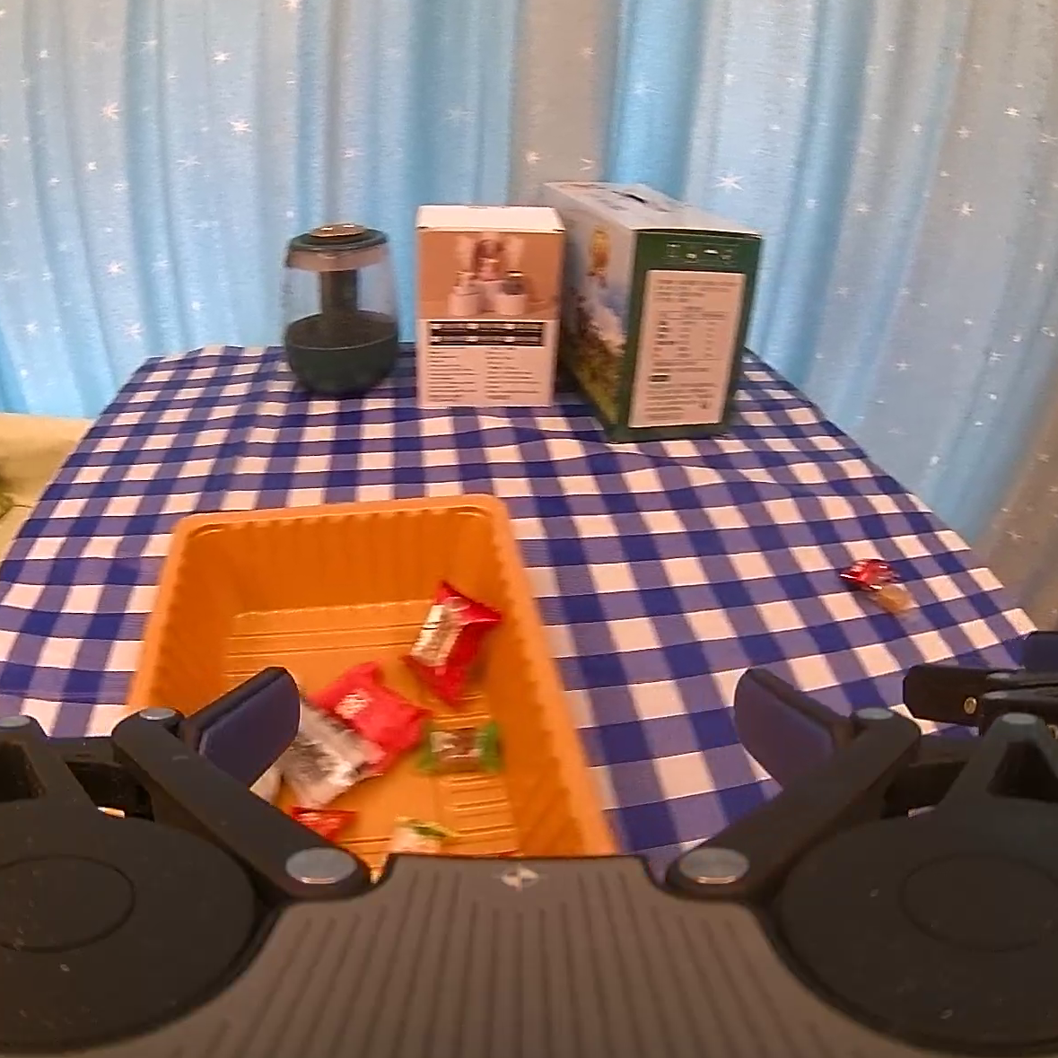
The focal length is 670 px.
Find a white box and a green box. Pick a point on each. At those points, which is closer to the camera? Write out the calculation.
White box: at (490, 308), depth: about 60.9 cm
Green box: at (660, 312), depth: about 55.0 cm
Depths: 55.0 < 60.9
Closer to the camera: green box
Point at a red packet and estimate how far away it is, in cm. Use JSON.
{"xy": [451, 640], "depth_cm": 36.5}
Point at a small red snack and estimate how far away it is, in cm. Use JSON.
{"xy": [867, 572], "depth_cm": 46.8}
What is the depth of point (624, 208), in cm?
58.4
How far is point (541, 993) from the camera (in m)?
0.044
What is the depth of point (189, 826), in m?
0.067
